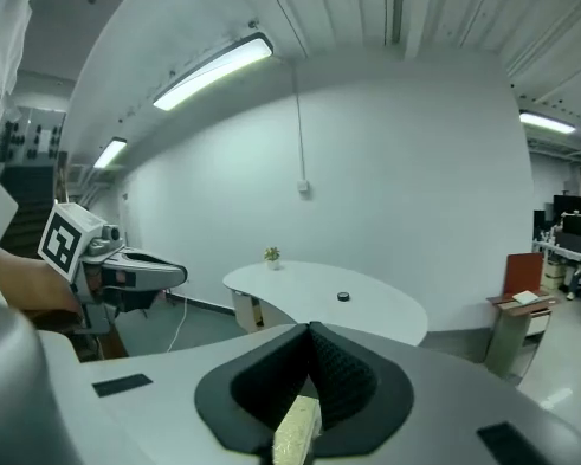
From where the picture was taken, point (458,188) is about 92.5 centimetres away.
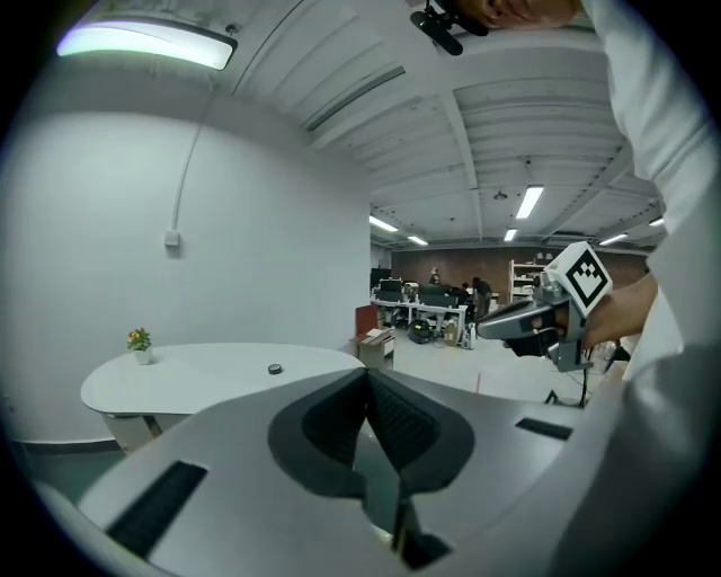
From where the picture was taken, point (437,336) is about 343.4 centimetres away.
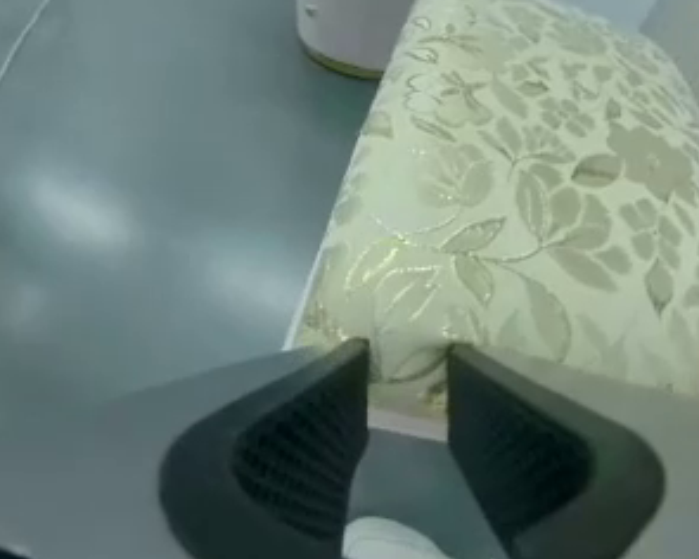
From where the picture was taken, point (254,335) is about 55.7 centimetres away.
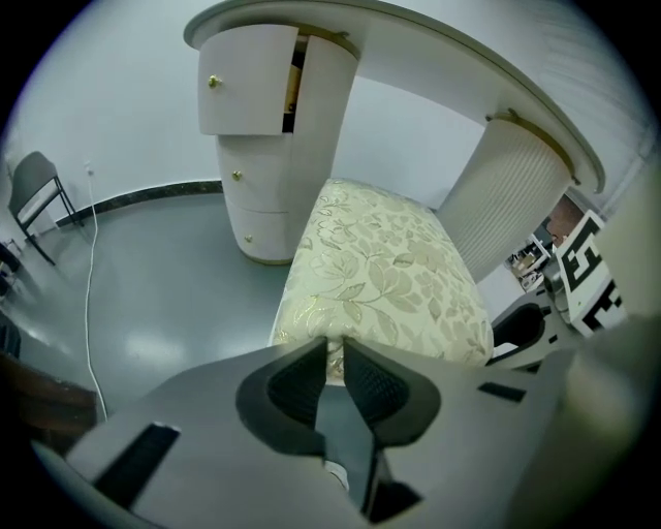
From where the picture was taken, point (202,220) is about 70.7 centimetres away.
